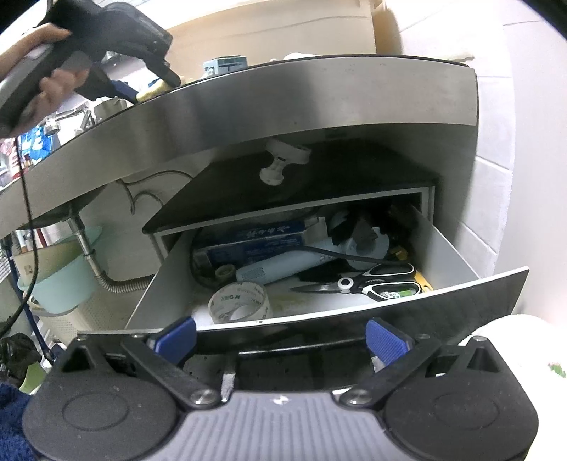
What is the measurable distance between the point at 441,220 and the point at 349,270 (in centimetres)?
17.2

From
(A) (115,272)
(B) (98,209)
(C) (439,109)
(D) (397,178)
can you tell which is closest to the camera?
(C) (439,109)

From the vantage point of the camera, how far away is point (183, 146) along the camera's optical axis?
23.2 cm

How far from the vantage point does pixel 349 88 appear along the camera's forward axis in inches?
8.03

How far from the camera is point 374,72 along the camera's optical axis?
19.3 centimetres

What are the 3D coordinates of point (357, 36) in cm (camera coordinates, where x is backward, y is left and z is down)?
(-31.7, -12.7, -37.5)

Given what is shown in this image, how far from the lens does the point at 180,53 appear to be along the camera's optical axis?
0.325 meters

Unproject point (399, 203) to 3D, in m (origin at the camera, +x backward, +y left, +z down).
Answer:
(-0.359, -0.173, -0.081)

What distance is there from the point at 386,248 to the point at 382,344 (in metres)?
0.325

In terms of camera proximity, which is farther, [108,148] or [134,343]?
[108,148]

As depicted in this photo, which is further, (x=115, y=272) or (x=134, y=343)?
(x=115, y=272)

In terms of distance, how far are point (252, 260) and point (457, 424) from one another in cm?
43.4

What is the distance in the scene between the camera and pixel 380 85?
201 millimetres

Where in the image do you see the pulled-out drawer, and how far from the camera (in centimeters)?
[457,255], 26.0 centimeters

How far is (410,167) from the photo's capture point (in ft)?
1.298

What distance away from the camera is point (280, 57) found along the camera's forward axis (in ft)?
1.130

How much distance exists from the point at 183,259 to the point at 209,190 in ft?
0.448

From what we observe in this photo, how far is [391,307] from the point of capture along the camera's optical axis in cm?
17.5
